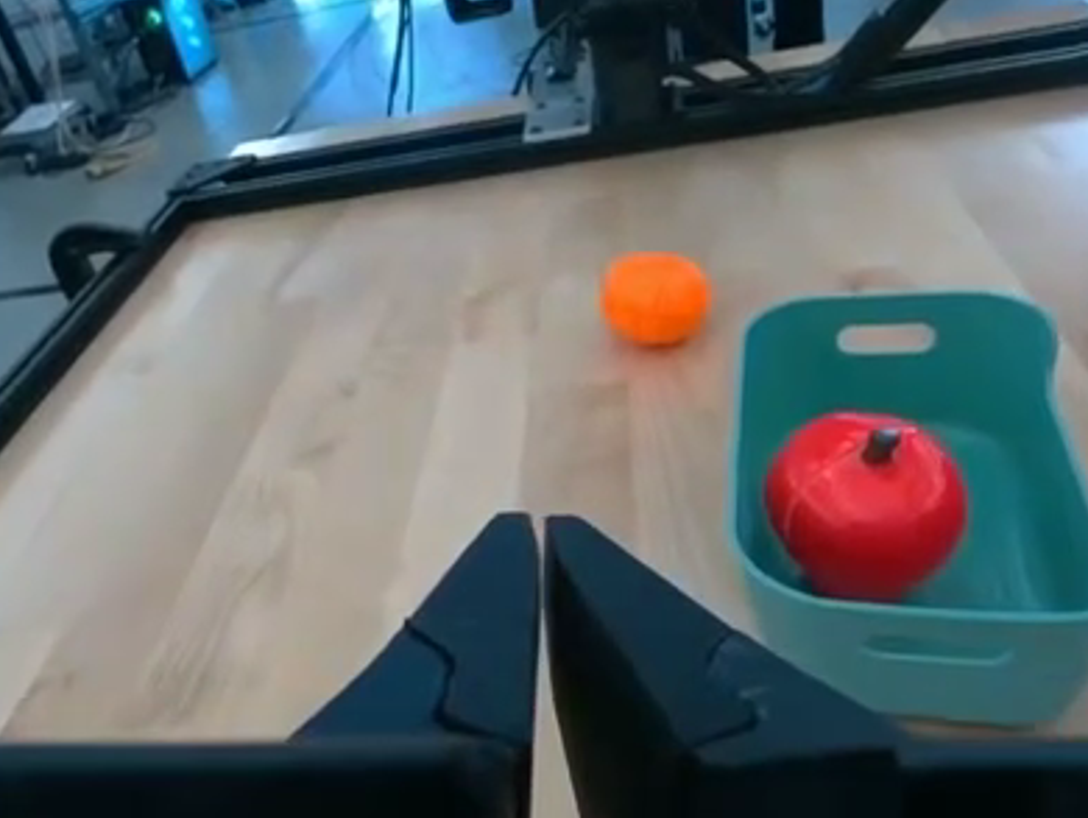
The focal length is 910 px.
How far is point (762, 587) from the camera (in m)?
0.24
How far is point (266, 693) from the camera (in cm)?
31.7
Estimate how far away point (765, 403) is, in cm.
33.5
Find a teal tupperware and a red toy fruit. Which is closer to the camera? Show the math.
Teal tupperware: pixel (977, 651), depth ≈ 22.7 cm
Red toy fruit: pixel (866, 503), depth ≈ 26.0 cm
Comparison: 22.7 < 26.0
Closer to the camera: teal tupperware
